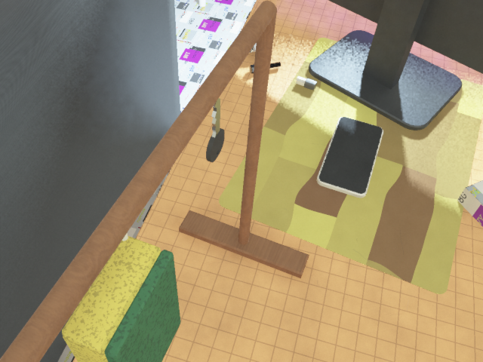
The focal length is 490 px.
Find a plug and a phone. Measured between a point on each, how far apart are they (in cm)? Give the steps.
Plug: pixel (306, 83), depth ≈ 79.3 cm
Phone: pixel (351, 157), depth ≈ 69.8 cm
Difference in the image plane ≈ 13.4 cm
Depth difference = 79.3 - 69.8 = 9.5 cm
Total distance = √(difference in the image plane² + depth difference²) = √(13.4² + 9.5²) = 16.4 cm
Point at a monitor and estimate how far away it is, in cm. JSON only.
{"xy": [390, 52], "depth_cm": 75.7}
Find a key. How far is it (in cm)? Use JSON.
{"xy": [216, 134], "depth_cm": 32.9}
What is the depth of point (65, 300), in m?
0.20
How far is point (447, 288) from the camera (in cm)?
58.3
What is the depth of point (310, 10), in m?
0.95
